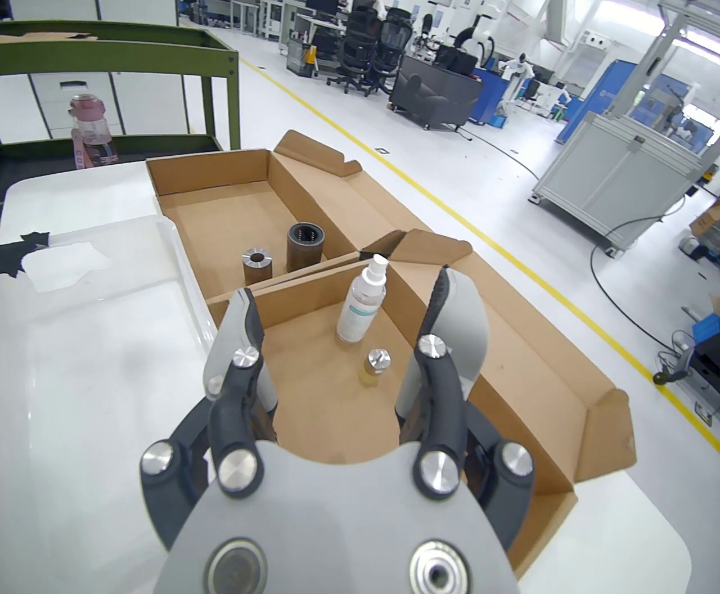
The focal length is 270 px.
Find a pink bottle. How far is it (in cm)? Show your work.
Location: (91, 124)
Edge pixels: (73, 132), (108, 127)
Apparent size = √((108 − 73)² + (132 − 127)²) = 35 px
Real size ≈ 8.4 cm
Distance = focal length × real size / apparent size = 270 × 8.4 / 35 = 64.8 cm
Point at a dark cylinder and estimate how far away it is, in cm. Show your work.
Location: (298, 259)
Edge pixels: (286, 246), (322, 248)
Apparent size = √((322 − 286)² + (248 − 246)²) = 36 px
Real size ≈ 4.8 cm
Distance = focal length × real size / apparent size = 270 × 4.8 / 36 = 36.0 cm
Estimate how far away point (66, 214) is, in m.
0.401
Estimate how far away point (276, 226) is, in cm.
47.3
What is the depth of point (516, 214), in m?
2.224
